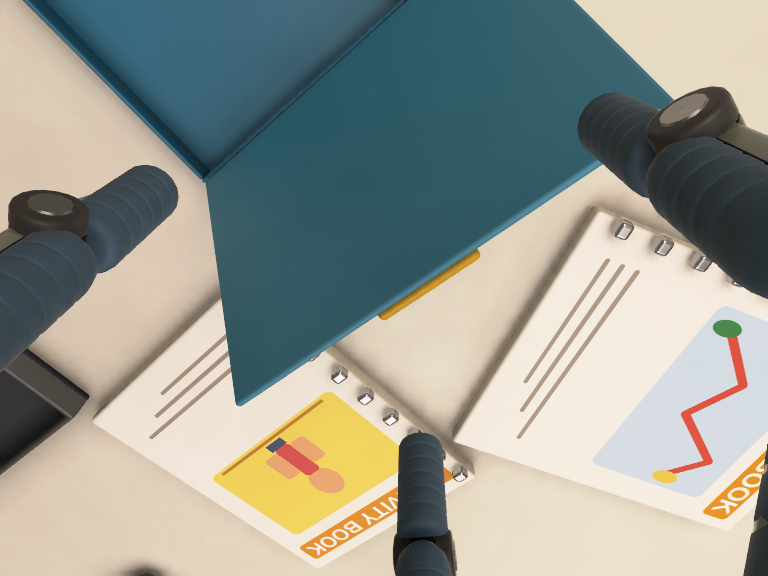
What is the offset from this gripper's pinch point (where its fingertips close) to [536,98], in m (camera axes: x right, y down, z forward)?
(0.058, -0.070, 0.049)

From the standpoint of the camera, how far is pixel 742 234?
7.4 centimetres

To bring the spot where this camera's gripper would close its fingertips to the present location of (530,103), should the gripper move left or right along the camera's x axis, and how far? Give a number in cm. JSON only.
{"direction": "right", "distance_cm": 5.6}

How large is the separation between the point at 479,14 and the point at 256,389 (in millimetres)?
199

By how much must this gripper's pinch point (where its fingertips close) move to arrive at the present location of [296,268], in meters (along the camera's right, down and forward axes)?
(-0.044, -0.005, 0.097)

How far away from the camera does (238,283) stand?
0.941ft

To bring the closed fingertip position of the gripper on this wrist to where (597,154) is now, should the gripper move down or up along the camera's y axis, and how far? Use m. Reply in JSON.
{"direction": "up", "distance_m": 0.027}

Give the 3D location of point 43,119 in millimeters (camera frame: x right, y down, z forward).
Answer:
(-216, -107, 350)

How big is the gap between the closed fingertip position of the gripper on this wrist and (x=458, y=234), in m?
0.06

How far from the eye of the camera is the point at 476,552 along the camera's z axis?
54.3 centimetres

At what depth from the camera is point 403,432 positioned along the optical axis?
44.7 cm

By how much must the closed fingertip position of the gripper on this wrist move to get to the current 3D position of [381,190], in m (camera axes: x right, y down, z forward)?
(-0.003, -0.040, 0.082)

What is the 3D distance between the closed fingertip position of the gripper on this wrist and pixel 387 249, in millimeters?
68

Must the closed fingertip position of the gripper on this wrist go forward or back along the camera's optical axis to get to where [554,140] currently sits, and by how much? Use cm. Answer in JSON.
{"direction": "forward", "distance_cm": 3.8}

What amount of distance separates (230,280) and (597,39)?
0.20 meters

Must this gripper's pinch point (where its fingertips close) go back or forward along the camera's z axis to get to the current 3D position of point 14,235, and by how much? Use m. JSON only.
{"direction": "back", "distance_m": 0.056}

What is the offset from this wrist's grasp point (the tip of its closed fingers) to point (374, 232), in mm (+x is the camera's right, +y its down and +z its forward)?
(-6, -20, 75)

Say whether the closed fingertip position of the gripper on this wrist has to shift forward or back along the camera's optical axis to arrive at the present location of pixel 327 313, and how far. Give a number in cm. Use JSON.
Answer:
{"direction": "forward", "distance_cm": 7.4}

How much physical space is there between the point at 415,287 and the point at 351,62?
0.485ft

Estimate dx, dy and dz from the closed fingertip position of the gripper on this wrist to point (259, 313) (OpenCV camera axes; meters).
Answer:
(-0.062, 0.017, 0.101)
